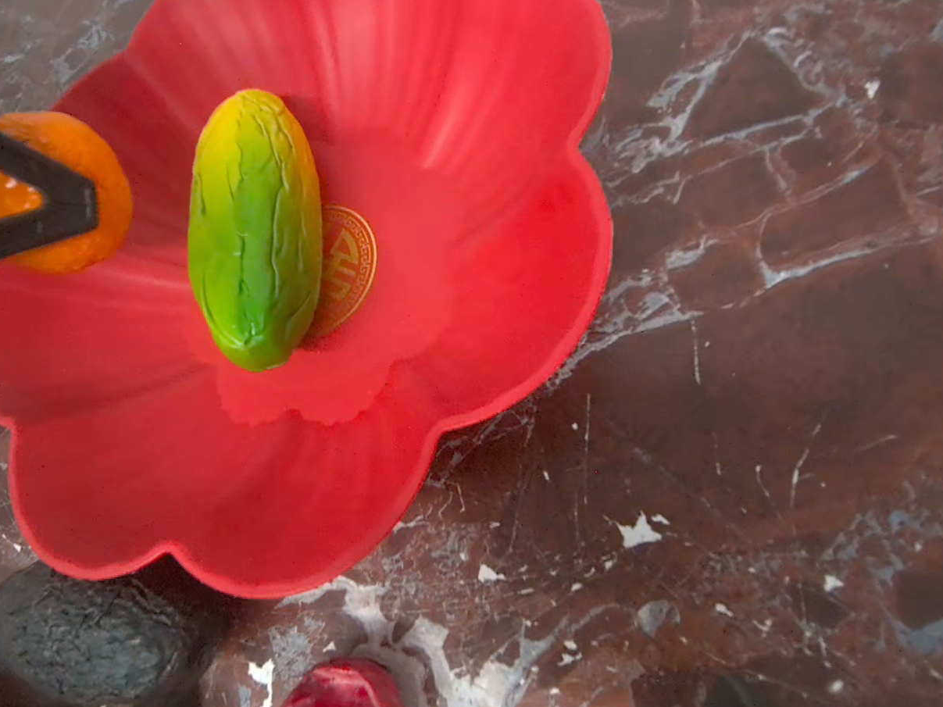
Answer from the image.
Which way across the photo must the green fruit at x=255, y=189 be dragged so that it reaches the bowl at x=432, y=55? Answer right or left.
Right.
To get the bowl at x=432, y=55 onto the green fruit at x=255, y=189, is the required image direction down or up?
Down.
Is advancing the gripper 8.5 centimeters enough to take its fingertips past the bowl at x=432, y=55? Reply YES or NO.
NO.
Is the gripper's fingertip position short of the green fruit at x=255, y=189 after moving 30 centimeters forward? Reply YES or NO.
NO.
